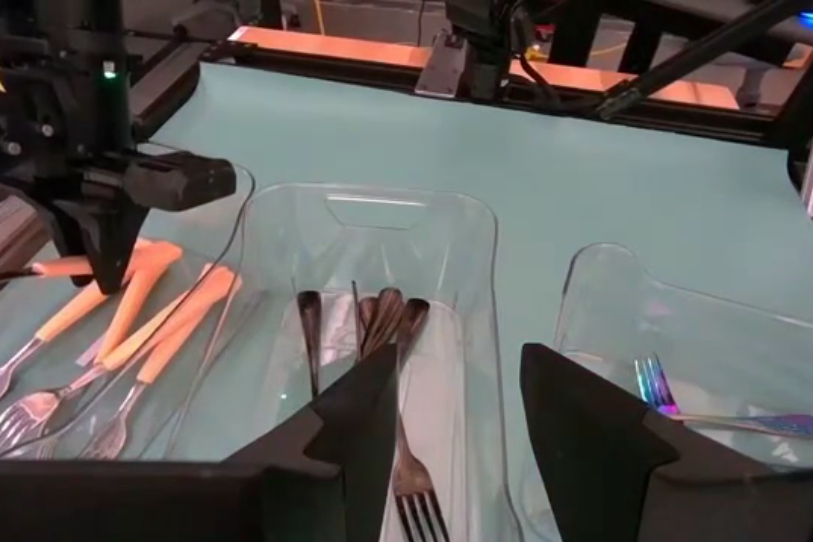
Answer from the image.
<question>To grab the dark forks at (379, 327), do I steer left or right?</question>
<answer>left</answer>
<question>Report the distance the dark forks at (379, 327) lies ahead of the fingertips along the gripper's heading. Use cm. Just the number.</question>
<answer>25.3</answer>
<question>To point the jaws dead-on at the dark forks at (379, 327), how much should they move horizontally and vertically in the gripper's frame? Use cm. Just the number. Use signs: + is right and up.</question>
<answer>-3.8, -11.3</answer>
